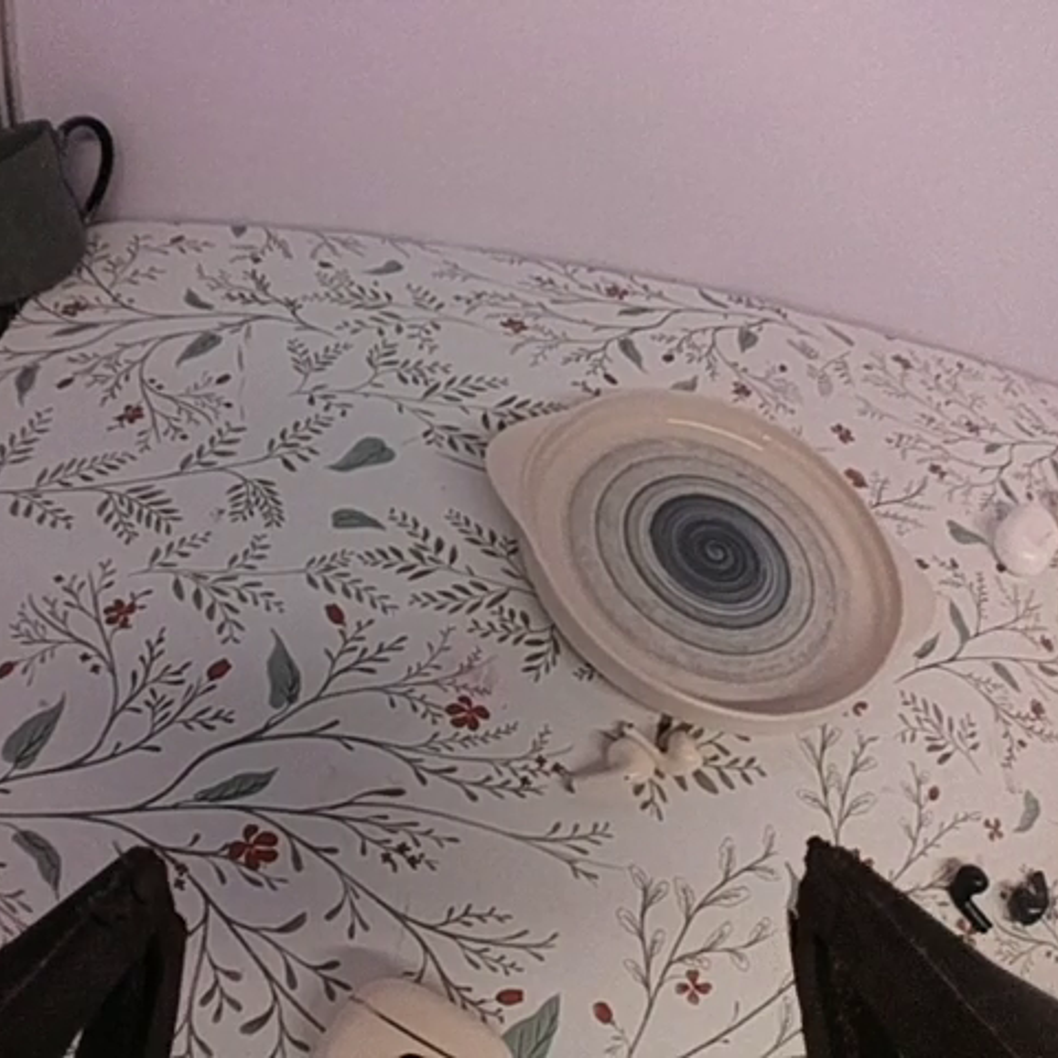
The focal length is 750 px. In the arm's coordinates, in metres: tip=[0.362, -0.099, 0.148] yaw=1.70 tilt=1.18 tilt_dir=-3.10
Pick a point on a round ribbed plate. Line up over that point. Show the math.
Round ribbed plate: at (708, 560)
Going straight down, the gripper lands at: (405, 987)
Offset right in the image ≈ 0.126 m
Offset up in the image ≈ 0.179 m
Image right, in the arm's axes = (cos(yaw), sin(yaw)) = (cos(1.70), sin(1.70)) = (-0.129, 0.992)
Image up, in the arm's axes = (-sin(yaw), cos(yaw)) = (-0.992, -0.129)
Move = offset right × image right + offset up × image up = 0.126 × (-0.129, 0.992) + 0.179 × (-0.992, -0.129) = (-0.194, 0.102) m
Target = tip + move = (0.362, -0.099) + (-0.194, 0.102) = (0.168, 0.003) m
Distance to move = √((-0.194)² + 0.102²) = 0.219 m
Lined up before the move (within 0.02 m)? 0.219 ≥ 0.02, so no
